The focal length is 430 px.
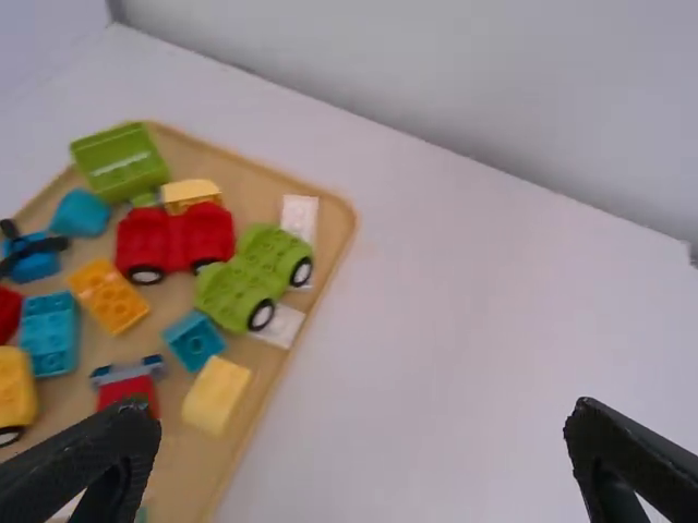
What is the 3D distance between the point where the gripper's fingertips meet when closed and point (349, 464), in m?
0.24

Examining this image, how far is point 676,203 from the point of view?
1.470 feet

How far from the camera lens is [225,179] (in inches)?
16.34

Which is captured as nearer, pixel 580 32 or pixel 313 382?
pixel 313 382

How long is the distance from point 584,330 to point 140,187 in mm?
413

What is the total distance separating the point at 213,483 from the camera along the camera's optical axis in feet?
0.93

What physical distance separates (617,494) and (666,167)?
1.484 ft

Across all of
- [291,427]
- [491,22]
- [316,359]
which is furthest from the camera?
[491,22]

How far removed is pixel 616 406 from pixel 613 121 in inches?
10.48

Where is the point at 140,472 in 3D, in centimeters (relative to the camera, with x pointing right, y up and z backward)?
(-4.6, -4.3, -8.8)

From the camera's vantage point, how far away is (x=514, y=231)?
431 mm

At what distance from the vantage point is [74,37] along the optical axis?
1.575ft

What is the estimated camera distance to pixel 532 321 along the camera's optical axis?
38.2cm

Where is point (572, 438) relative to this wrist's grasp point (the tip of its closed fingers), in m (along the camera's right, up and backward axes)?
(0.047, -0.004, 0.001)

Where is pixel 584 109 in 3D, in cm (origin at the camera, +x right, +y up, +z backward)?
(21.9, 15.2, -41.0)

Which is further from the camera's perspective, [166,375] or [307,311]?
[307,311]

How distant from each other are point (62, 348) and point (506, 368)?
1.117 feet

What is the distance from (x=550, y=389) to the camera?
35.2 centimetres

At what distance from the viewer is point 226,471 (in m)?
0.29

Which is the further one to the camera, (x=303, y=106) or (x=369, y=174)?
(x=303, y=106)

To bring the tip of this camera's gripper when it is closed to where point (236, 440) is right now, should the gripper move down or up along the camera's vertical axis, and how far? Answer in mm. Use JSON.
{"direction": "down", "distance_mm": 90}

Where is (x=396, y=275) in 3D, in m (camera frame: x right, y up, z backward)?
(0.034, -0.009, -0.388)

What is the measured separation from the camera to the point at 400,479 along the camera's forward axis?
0.30 meters

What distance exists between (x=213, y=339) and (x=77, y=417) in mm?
104

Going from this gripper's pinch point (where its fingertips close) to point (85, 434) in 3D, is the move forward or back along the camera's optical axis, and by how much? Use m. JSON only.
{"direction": "back", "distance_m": 0.023}

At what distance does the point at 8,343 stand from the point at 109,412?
1.045ft

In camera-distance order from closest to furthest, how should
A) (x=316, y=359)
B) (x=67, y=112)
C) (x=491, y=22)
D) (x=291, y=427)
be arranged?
1. (x=291, y=427)
2. (x=316, y=359)
3. (x=491, y=22)
4. (x=67, y=112)
